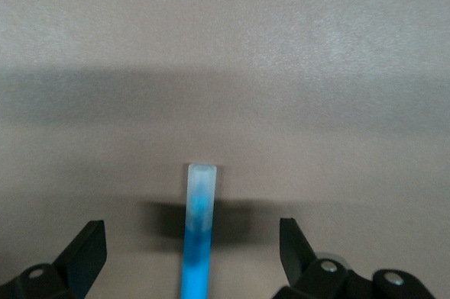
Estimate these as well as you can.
- what's the in-plane offset to the blue marker at (201, 180) from the tool tip's line
(1) 0.005 m to the right; 0.026 m down
(2) 0.005 m to the right; 0.026 m up
- 2
- How far into the scene is the blue marker at (201, 180), counting from the camera?
(1) 0.241 m
(2) 0.160 m
(3) 0.106 m
(4) 0.364 m
- 2
